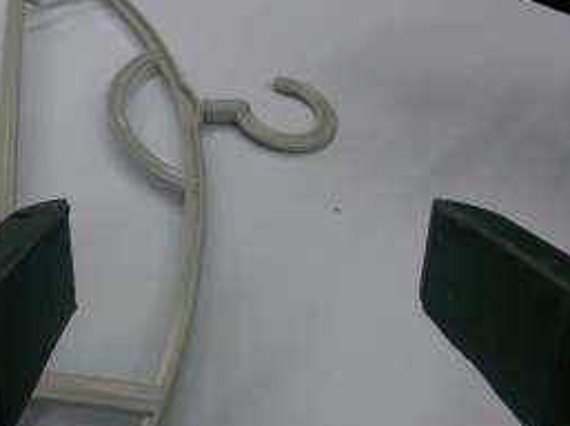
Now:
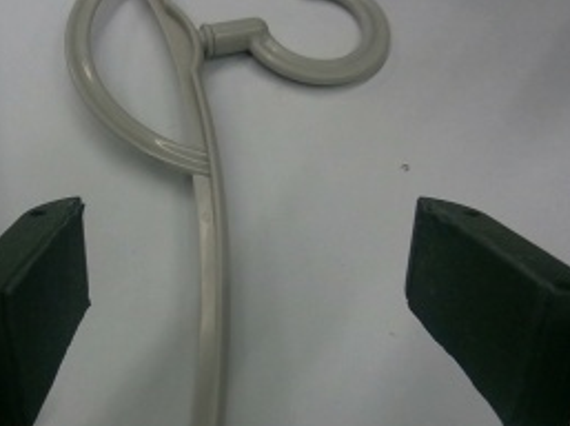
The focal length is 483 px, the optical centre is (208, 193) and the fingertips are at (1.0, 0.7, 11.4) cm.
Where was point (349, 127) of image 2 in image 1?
[301, 179]
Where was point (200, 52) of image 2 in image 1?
[201, 116]
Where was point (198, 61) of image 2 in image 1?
[198, 121]
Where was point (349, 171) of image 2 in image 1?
[298, 207]
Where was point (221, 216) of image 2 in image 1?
[202, 218]
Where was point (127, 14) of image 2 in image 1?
[151, 88]
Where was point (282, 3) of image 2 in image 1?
[262, 95]
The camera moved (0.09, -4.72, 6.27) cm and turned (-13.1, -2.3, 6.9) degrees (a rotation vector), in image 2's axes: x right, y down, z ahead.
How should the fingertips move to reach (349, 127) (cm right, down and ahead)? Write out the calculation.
In image 1: (301, 179)
Lens distortion: small
Corrected for the turn = (301, 179) rotated by (13.1, 2.3, -6.9) degrees = (316, 52)
Parallax in y = 52 - 127 = -75 px
Pixels from centre = 52 - 193 = -141 px
Depth = (focal length * move down - pixels from centre * move ahead) / parallax = (483 * (-4.72) - (-141) * 6.27) / (-75) = (-2279.76 - (-884.07)) / (-75) = -1395.69 / (-75) = 18.6 cm
Right of the camera = (x - centre x) * depth / focal length = (349 - 208) * 18.6 / 483 = 5.4 cm
Down from the camera = (y - centre y) * depth / focal length = (127 - 193) * 18.6 / 483 = -2.5 cm
Offset = (right, down, depth) - fingertips = (5.4, -2.5, 18.6) - (1.0, 0.7, 11.4) = (4.4, -3.2, 7.2) cm
Between the fingers? no
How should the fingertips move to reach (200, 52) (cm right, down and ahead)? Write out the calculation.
In image 1: (201, 116)
Lens distortion: small
Corrected for the turn = (201, 116) rotated by (13.1, 2.3, -6.9) degrees = (204, -3)
Parallax in y = -3 - 52 = -55 px
Pixels from centre = -3 - 193 = -196 px
Depth = (focal length * move down - pixels from centre * move ahead) / parallax = (483 * (-4.72) - (-196) * 6.27) / (-55) = (-2279.76 - (-1228.92)) / (-55) = -1050.84 / (-55) = 19.1 cm
Right of the camera = (x - centre x) * depth / focal length = (200 - 208) * 19.1 / 483 = -0.3 cm
Down from the camera = (y - centre y) * depth / focal length = (52 - 193) * 19.1 / 483 = -5.6 cm
Offset = (right, down, depth) - fingertips = (-0.3, -5.6, 19.1) - (1.0, 0.7, 11.4) = (-1.3, -6.3, 7.7) cm
Between the fingers? no
